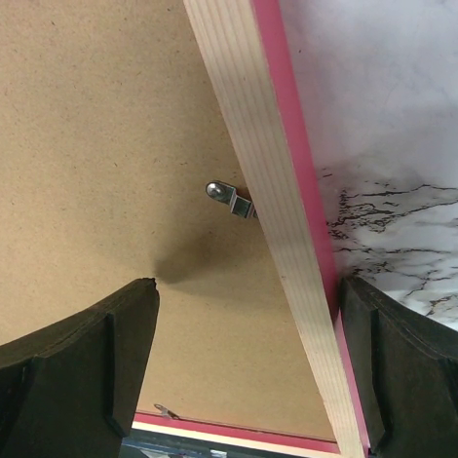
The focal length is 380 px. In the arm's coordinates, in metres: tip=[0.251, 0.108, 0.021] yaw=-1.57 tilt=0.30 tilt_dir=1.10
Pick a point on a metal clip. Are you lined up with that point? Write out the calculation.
Metal clip: pixel (218, 190)
Where the gripper would land: (250, 280)
Gap right in the image ≈ -0.009 m
Gap up in the image ≈ 0.043 m
Image right, in the arm's axes = (cos(yaw), sin(yaw)) = (cos(-1.57), sin(-1.57)) = (0.001, -1.000)
Image up, in the arm's axes = (-sin(yaw), cos(yaw)) = (1.000, 0.001)
Move = gap right * image right + gap up * image up = -0.009 * (0.001, -1.000) + 0.043 * (1.000, 0.001) = (0.043, 0.009) m
New position = tip + move = (0.251, 0.108) + (0.043, 0.009) = (0.294, 0.117) m
Distance to move = sqrt(0.043^2 + 0.009^2) = 0.044 m
Lined up (within 0.02 m)? 0.044 >= 0.02, so no
